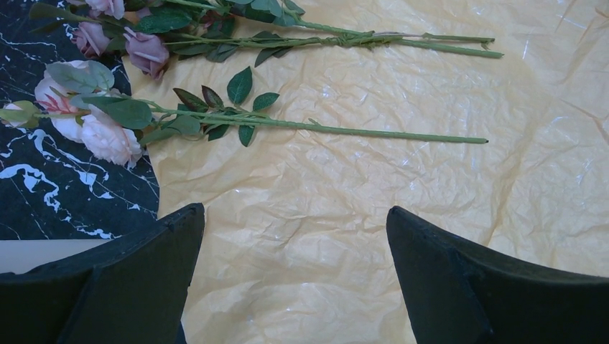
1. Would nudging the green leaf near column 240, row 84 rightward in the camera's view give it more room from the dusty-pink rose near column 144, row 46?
Yes
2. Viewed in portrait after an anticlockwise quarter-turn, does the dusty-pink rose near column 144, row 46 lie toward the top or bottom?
Bottom
